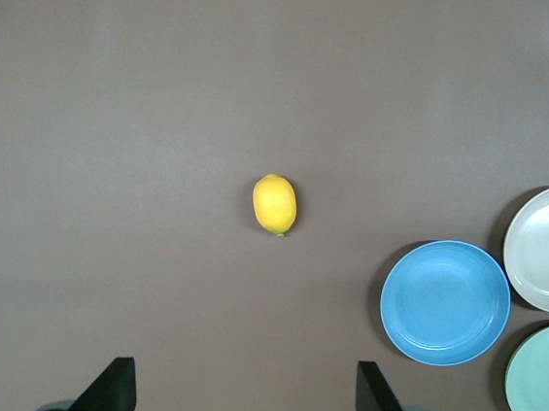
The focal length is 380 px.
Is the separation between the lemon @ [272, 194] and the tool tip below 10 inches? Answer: No
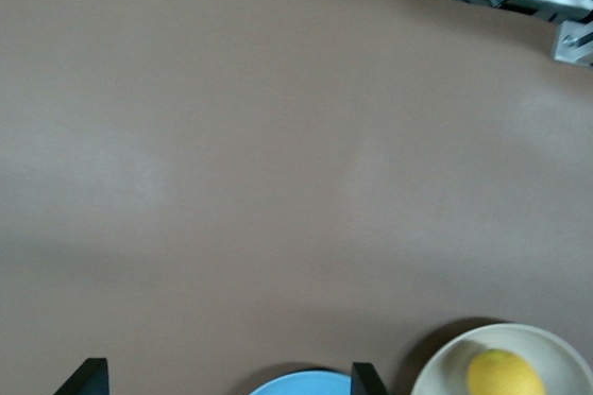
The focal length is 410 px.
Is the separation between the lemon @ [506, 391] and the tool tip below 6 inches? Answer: No
